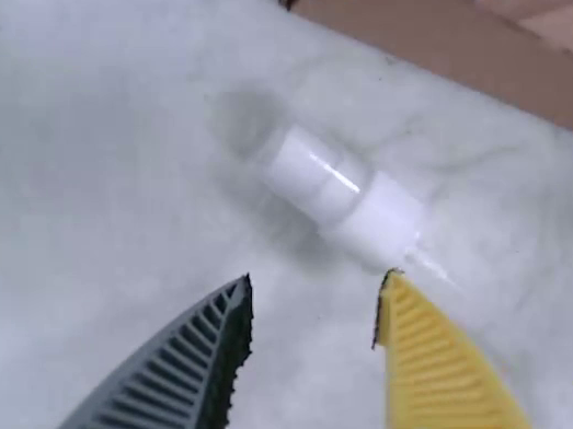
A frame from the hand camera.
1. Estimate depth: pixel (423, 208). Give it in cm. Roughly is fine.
15 cm.
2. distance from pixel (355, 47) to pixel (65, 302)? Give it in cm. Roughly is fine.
Best guess: 11 cm.
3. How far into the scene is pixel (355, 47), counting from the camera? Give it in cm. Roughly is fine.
About 14 cm from the camera.
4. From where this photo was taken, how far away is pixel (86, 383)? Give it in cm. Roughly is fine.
14 cm or so.
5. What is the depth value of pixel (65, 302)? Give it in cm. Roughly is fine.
It's about 13 cm away.
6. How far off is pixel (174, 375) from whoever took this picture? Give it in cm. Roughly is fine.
Close to 9 cm.
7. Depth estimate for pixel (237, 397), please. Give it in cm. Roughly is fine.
Its depth is about 14 cm.
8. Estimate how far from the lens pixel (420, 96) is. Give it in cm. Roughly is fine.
15 cm from the camera.
